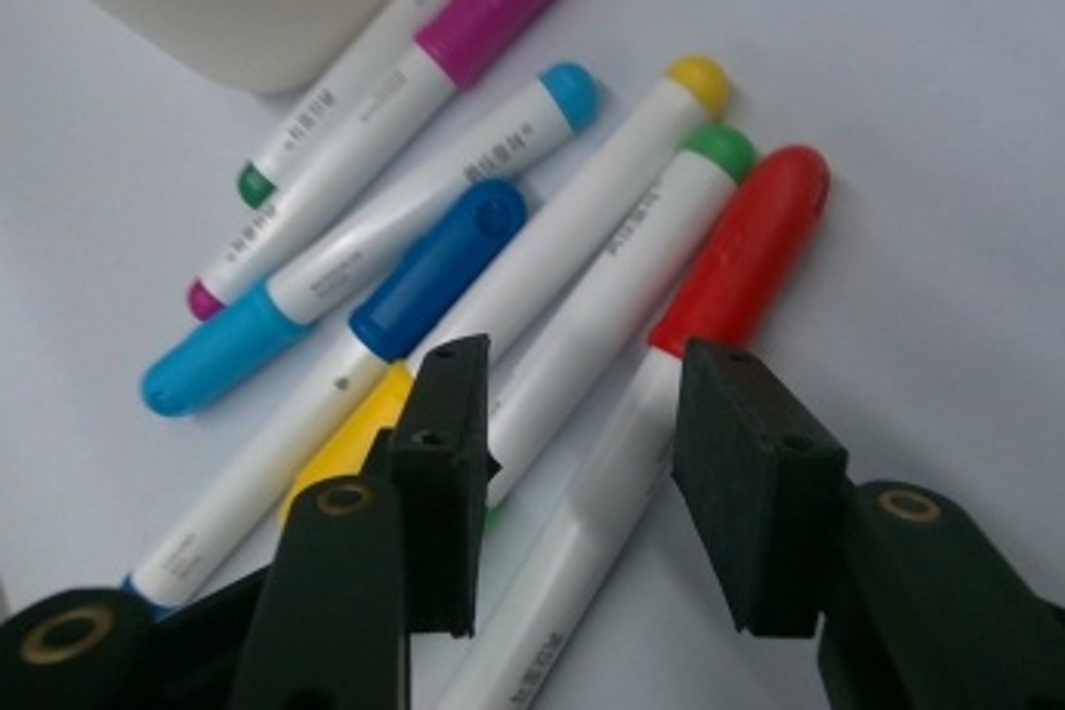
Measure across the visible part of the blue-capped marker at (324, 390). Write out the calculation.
Actual size: about 1.3 cm
Edges: (307, 375), (348, 411)
Size in the image = sqrt((348 - 307)^2 + (411 - 375)^2) = 55 px
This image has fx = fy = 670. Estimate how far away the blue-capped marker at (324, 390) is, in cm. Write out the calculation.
Distance from the camera = focal length * actual size / size in the image = 670 * 1.3 / 55 = 15.8 cm
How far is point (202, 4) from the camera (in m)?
0.15
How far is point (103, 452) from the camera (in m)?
0.19
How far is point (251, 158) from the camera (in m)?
0.18
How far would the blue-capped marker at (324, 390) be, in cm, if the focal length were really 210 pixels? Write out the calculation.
Distance from the camera = focal length * actual size / size in the image = 210 * 1.3 / 55 = 5.0 cm
